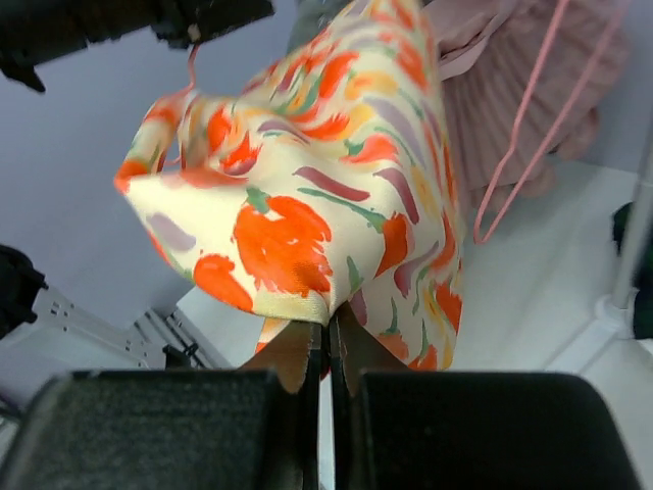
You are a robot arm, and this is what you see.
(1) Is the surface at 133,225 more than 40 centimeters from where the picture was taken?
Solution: Yes
